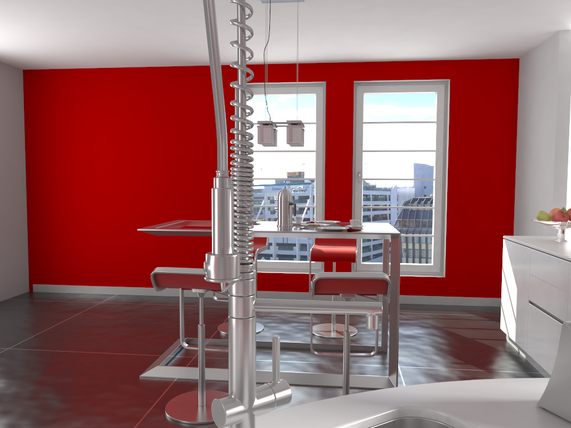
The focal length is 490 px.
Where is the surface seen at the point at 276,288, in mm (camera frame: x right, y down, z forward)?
(-103, 841, 5545)

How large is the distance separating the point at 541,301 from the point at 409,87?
9.36 ft

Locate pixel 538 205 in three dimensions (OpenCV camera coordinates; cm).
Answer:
(234, -7, 457)

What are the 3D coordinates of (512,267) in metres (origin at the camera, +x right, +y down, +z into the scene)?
(1.77, 0.42, 3.87)

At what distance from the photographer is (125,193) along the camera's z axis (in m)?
5.68

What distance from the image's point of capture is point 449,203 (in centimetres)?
527

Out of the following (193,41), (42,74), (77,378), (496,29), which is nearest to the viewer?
(77,378)

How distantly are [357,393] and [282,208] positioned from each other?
2.50 meters

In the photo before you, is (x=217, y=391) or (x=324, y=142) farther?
(x=324, y=142)

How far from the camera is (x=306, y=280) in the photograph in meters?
5.50

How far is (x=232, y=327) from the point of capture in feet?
2.35

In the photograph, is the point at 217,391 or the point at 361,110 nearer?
the point at 217,391

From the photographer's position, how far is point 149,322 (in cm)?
462

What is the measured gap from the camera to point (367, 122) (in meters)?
5.43

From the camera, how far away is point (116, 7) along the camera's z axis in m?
3.67

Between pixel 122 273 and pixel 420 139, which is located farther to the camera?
pixel 122 273

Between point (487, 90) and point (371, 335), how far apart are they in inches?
113

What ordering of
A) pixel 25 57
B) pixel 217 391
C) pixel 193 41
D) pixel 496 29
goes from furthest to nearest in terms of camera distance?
pixel 25 57 > pixel 193 41 > pixel 496 29 > pixel 217 391

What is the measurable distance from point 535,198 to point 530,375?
1891 millimetres

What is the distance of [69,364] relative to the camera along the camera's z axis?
11.7ft

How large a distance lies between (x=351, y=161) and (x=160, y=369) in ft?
9.90

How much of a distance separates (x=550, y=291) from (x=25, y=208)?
5.46 meters

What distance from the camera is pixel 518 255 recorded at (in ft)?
12.2
